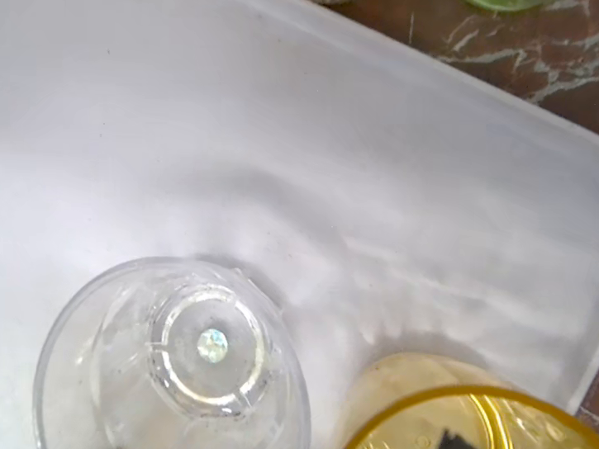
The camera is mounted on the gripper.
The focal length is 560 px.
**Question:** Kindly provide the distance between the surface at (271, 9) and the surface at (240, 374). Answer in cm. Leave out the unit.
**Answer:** 15.4

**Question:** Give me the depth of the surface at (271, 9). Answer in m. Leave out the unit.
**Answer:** 0.253

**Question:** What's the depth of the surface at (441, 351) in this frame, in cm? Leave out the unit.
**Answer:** 25.7

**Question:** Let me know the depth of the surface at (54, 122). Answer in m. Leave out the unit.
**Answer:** 0.257

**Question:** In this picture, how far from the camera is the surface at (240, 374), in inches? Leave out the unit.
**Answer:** 10.0

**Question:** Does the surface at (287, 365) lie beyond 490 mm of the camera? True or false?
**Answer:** false

